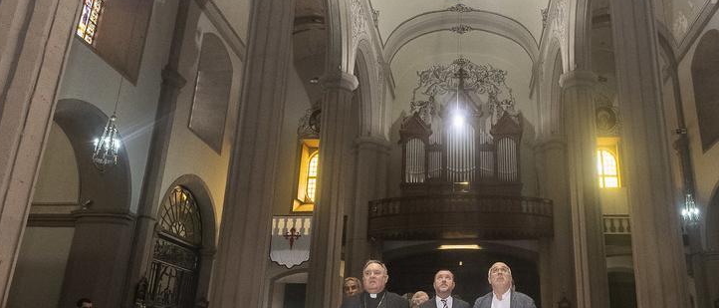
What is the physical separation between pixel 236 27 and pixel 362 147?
15.1ft

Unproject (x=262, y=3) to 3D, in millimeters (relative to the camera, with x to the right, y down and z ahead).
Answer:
(-1233, -1951, 8509)

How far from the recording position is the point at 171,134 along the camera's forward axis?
12.4 m

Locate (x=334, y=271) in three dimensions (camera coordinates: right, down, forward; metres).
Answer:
(-0.43, 2.14, 12.14)

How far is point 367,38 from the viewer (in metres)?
15.6

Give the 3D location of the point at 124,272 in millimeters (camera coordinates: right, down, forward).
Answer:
(-3782, 1918, 11260)

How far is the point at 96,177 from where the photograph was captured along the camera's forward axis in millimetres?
11281

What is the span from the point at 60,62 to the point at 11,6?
439 mm

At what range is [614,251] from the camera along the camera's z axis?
15241 millimetres

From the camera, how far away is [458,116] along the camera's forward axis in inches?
664

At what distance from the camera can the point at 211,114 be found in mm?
14567

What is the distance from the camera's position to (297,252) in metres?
17.1

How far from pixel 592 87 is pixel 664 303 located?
6989 millimetres

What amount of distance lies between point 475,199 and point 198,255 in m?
6.07

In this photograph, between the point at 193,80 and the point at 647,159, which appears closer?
the point at 647,159

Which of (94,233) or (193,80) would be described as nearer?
(94,233)

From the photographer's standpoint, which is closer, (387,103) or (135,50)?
(135,50)

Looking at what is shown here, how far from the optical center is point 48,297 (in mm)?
11298

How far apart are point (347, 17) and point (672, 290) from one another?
29.1 ft

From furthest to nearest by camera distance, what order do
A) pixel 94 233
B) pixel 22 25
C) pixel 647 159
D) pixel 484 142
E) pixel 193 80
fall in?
pixel 484 142 → pixel 193 80 → pixel 94 233 → pixel 647 159 → pixel 22 25

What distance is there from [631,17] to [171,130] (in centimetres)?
835

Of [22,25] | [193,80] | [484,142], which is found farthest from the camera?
[484,142]

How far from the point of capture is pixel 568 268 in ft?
46.8
